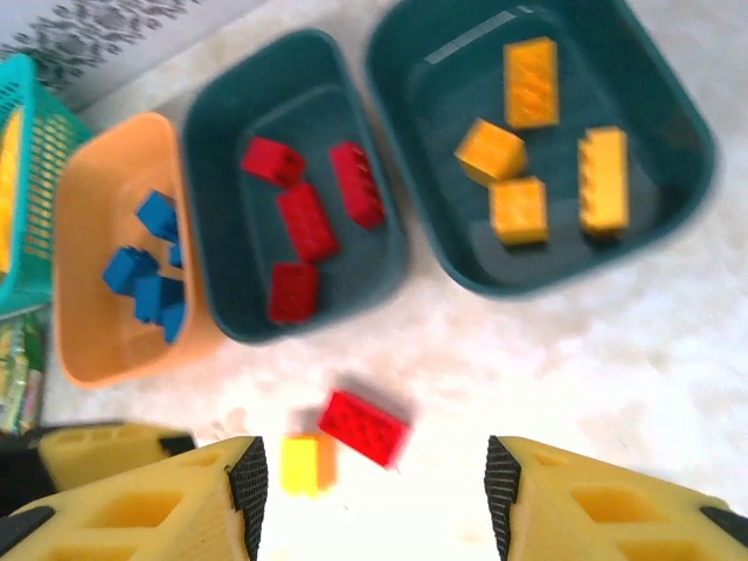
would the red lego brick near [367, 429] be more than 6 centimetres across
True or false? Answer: False
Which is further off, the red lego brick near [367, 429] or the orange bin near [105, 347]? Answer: The orange bin
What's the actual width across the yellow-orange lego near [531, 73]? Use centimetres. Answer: 4 centimetres
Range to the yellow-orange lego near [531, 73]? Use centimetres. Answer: 33 centimetres
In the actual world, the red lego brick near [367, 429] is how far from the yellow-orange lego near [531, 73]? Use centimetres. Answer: 29 centimetres
